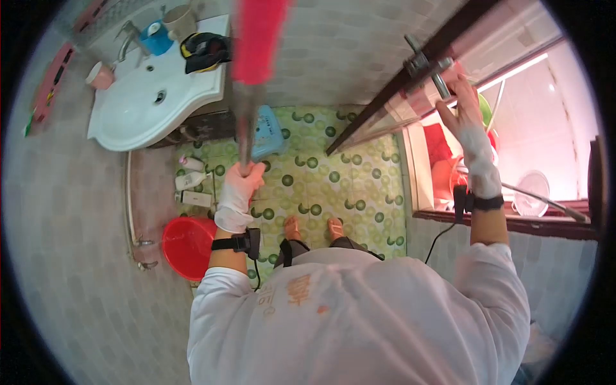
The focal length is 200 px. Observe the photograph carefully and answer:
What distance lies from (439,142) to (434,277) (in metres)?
1.702

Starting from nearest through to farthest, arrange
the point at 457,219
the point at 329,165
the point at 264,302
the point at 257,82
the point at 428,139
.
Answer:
the point at 264,302 → the point at 457,219 → the point at 257,82 → the point at 329,165 → the point at 428,139

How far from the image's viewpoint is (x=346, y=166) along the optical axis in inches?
50.65

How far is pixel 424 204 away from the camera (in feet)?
3.972

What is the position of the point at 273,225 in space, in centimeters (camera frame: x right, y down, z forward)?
(-19.4, 24.9, 123.7)

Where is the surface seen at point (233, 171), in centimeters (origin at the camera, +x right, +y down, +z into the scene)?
(-14.6, -3.2, 38.9)

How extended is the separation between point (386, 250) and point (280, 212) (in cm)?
80.1

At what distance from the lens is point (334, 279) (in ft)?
0.771

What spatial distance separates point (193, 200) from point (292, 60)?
106.6 cm

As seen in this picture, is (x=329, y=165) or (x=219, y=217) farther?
(x=329, y=165)

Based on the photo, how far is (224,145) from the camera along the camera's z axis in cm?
121.6

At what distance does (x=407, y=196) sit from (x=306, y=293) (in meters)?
1.284

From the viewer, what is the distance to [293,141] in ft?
4.062

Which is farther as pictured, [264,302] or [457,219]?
[457,219]

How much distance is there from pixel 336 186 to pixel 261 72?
2.707ft

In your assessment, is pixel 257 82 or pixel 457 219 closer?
pixel 457 219

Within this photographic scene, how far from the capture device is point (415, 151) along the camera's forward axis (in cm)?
123.0

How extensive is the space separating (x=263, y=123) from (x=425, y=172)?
1.146 m

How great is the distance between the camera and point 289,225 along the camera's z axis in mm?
1240

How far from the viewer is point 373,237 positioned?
4.168ft

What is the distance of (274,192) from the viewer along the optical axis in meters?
1.242

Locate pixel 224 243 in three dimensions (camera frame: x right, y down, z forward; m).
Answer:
(-0.154, 0.111, 0.351)

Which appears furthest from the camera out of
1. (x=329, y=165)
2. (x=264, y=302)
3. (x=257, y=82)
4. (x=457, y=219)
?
(x=329, y=165)
